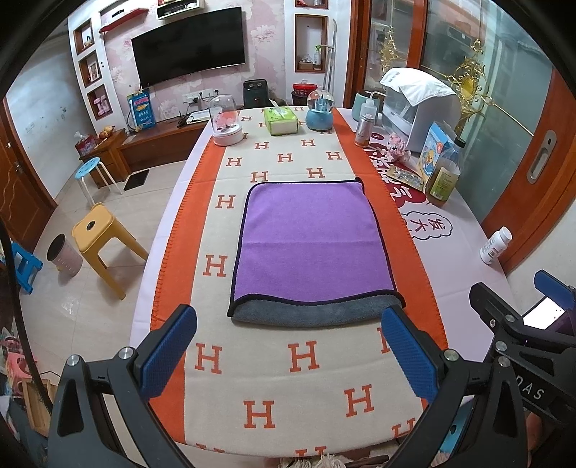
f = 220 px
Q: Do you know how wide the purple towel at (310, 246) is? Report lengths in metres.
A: ~0.292 m.
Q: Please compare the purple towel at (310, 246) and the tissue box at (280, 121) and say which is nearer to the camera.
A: The purple towel.
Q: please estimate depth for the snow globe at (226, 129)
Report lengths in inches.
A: ~25.8 in.
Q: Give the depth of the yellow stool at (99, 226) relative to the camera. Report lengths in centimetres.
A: ~88.6 cm.
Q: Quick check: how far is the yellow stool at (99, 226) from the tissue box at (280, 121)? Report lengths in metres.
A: ~1.080 m.
